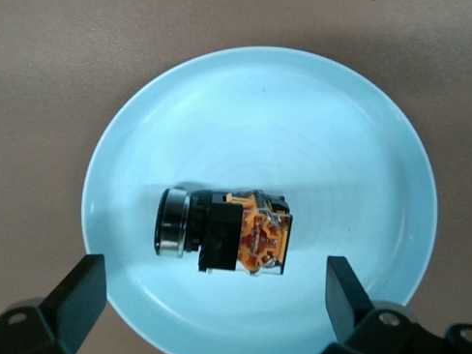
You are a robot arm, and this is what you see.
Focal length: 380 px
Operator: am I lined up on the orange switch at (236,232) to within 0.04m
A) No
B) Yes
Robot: B)
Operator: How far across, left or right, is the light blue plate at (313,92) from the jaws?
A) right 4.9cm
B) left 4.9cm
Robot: A)
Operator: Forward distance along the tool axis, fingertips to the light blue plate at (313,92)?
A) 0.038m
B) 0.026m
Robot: A)
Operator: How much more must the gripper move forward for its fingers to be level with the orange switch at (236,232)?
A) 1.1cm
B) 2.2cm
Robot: B)
